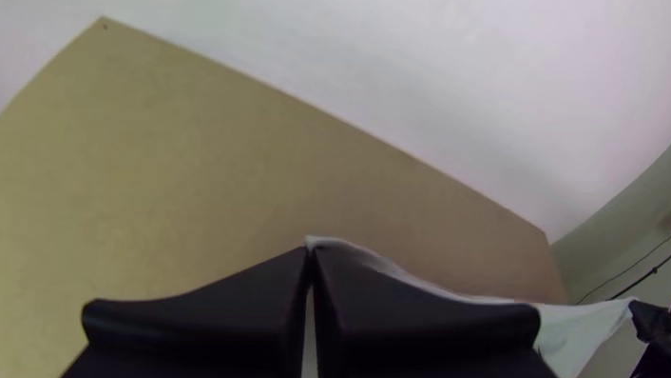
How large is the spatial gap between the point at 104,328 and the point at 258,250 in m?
0.298

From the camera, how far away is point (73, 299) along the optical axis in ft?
0.631

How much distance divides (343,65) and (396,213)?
247 mm

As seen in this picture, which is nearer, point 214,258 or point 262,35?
point 214,258

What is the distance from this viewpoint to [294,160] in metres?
0.436

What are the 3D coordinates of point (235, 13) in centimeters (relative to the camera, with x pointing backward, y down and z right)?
(-41.5, -25.5, -14.3)

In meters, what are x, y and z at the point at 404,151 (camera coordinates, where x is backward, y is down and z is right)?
(-0.622, -0.070, 0.133)

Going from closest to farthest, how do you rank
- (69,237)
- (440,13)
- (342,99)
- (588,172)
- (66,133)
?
(69,237), (66,133), (440,13), (342,99), (588,172)

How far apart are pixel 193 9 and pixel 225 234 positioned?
33.6 cm

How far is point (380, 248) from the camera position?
0.434 m

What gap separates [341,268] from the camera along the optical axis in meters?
0.079

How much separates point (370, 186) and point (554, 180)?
0.615 meters

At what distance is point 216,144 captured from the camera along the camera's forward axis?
0.373m

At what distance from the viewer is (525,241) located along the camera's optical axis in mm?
749

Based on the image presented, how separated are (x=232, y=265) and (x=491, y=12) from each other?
20.30 inches

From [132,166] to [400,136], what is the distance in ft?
1.546

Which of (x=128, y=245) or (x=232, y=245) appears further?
(x=232, y=245)

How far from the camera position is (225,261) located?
0.301 m

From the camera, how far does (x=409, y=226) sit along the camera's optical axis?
0.498m

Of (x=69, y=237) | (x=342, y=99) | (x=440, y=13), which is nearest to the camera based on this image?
(x=69, y=237)

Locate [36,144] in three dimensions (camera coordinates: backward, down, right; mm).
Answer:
(-227, -40, -301)

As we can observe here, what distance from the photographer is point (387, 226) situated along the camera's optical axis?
0.469 metres

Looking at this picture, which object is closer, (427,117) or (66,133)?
(66,133)
